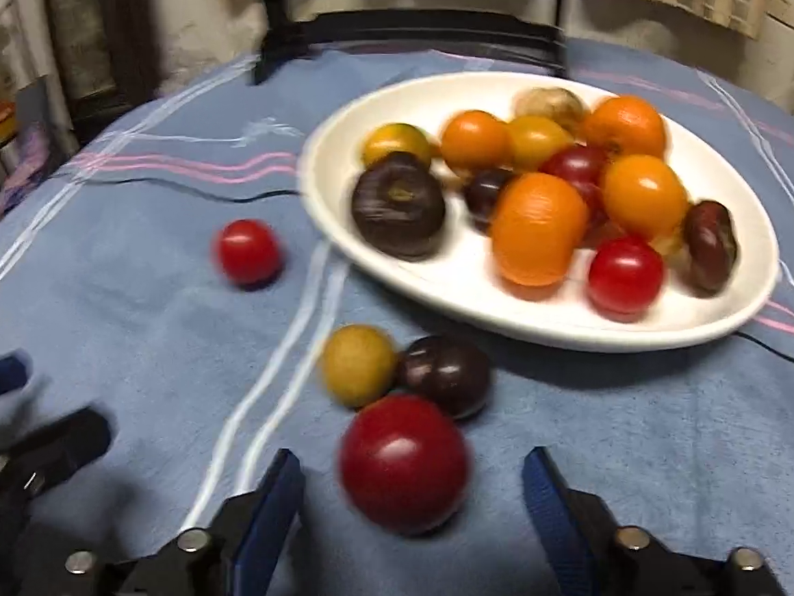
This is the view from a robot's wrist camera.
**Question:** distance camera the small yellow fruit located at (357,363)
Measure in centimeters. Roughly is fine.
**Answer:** 13 centimeters

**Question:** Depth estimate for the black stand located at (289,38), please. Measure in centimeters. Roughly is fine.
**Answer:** 41 centimeters

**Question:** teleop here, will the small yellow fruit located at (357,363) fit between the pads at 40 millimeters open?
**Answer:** yes

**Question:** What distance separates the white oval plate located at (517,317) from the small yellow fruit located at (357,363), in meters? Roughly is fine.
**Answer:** 0.05 meters

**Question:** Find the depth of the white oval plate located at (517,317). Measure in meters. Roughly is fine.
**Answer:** 0.12 meters

